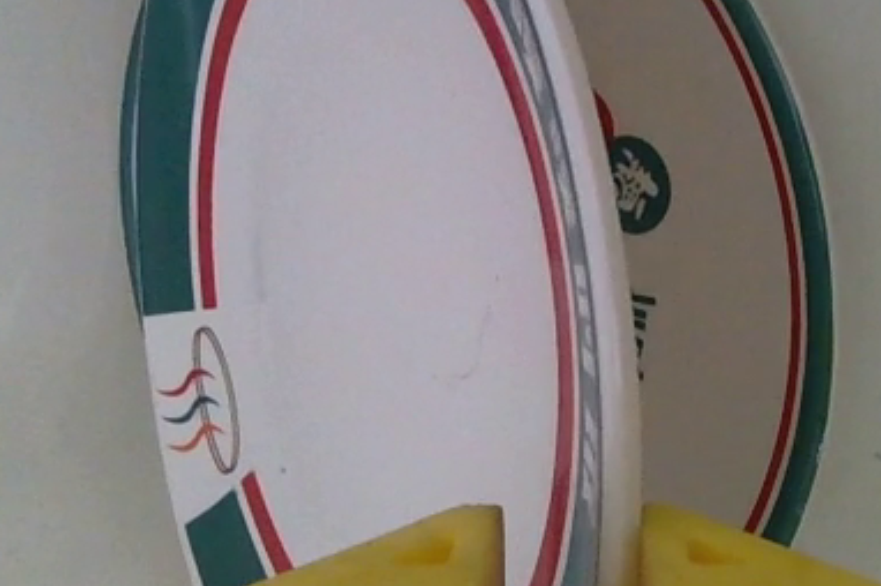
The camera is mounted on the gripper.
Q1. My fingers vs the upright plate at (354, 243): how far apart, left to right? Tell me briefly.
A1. 4.3 cm left.

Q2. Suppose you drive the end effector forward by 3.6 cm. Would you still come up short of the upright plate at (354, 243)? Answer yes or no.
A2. yes

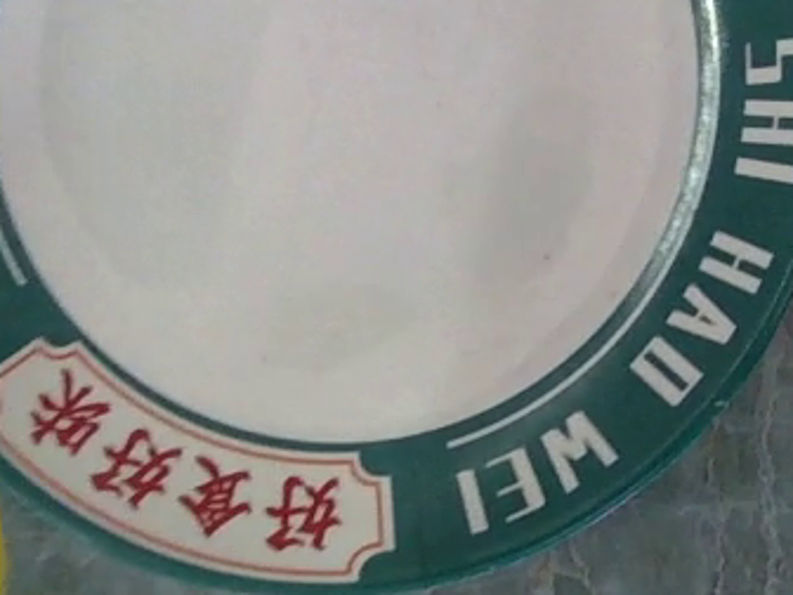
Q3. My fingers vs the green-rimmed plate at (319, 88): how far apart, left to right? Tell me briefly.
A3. 2.7 cm left.

